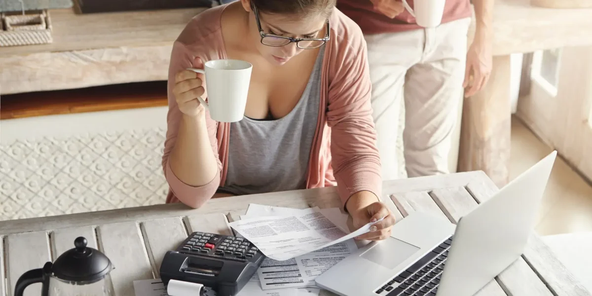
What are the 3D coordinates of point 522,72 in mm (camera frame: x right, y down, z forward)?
(1184, -396, 3143)

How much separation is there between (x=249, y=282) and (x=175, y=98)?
429mm

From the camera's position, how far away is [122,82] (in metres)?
2.15

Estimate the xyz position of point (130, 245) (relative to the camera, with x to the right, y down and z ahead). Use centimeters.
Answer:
(-30, 18, 108)

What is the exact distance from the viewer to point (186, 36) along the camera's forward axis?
4.09 feet

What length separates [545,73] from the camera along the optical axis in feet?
10.1

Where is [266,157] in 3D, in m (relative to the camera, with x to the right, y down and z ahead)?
(-0.07, 0.02, 1.42)

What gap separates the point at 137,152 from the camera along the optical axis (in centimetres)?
232

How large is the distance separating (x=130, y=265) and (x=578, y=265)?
126cm

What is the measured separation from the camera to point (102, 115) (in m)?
2.24

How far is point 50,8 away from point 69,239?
1493 mm

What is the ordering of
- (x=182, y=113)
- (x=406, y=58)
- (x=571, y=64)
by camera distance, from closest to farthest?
1. (x=182, y=113)
2. (x=406, y=58)
3. (x=571, y=64)

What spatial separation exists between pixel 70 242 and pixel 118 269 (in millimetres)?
133

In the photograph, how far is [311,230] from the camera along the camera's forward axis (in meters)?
1.14

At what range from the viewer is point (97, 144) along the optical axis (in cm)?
227

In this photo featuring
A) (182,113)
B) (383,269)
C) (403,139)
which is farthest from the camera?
(403,139)

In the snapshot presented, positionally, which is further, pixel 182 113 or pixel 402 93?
pixel 402 93

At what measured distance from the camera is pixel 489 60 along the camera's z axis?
2174 millimetres

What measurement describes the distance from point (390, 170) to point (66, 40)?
4.11 ft

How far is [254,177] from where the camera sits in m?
1.45

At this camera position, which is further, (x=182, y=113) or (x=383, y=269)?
(x=182, y=113)

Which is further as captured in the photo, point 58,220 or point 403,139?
point 403,139

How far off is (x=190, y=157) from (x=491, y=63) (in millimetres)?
1422
